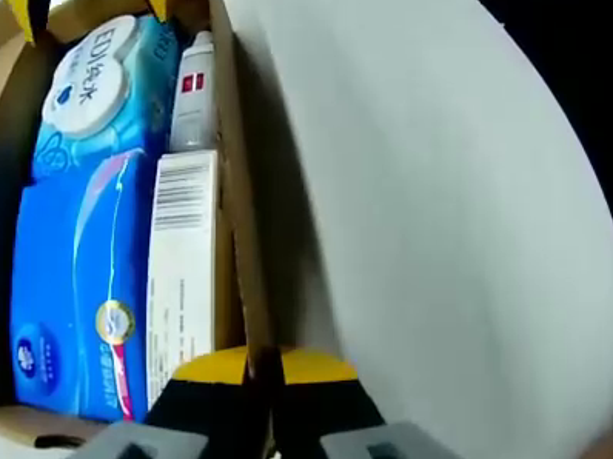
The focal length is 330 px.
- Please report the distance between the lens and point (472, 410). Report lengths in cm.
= 15.1
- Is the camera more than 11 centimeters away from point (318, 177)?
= Yes.
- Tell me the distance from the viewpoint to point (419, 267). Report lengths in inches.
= 7.0
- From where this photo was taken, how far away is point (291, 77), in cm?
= 22.2
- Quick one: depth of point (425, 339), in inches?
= 6.6
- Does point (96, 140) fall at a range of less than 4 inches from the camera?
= No.
